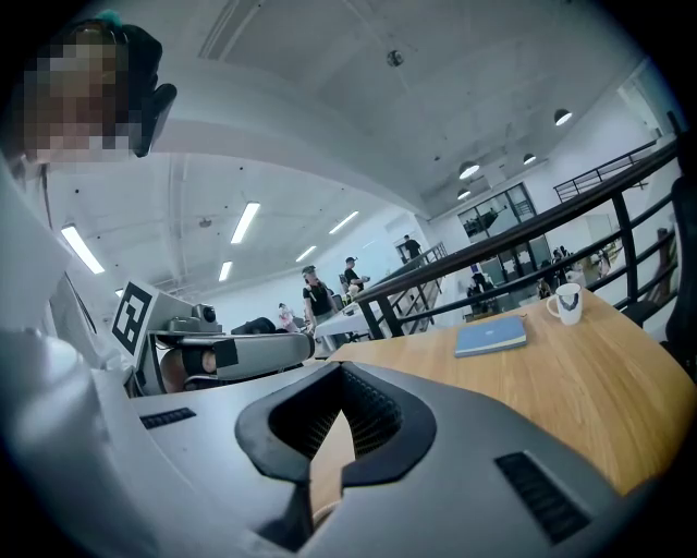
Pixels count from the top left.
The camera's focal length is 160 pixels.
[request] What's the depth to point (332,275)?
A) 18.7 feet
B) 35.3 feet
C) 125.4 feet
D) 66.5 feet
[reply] A
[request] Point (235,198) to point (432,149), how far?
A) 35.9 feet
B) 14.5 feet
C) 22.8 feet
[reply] B
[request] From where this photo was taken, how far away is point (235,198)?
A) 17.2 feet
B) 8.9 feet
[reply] B
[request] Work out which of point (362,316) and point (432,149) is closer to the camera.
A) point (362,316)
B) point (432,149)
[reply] A
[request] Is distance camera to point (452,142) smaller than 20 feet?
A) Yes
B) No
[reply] A
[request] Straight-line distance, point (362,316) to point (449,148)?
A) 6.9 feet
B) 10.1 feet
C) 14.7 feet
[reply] C
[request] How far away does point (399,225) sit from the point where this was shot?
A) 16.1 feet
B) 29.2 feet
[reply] A
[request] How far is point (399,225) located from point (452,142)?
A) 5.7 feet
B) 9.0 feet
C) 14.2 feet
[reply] B
